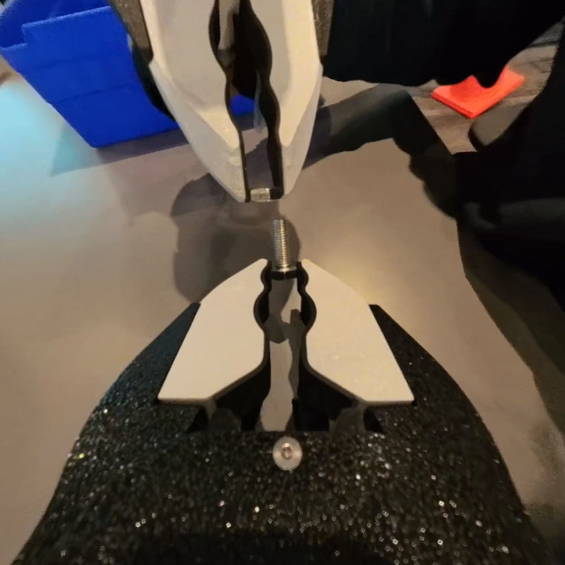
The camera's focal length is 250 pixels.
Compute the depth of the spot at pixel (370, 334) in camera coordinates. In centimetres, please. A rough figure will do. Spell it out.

eight centimetres

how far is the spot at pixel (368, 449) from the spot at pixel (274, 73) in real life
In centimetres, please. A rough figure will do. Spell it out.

thirteen centimetres

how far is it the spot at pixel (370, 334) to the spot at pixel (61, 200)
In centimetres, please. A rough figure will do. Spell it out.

thirty-two centimetres

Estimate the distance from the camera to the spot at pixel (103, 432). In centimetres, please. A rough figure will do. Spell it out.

six centimetres

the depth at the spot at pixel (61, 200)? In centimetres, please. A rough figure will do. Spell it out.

twenty-five centimetres

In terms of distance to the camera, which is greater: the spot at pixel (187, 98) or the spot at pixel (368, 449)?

the spot at pixel (187, 98)

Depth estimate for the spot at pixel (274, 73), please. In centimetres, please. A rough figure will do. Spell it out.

ten centimetres

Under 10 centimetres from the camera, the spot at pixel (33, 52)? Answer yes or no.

no

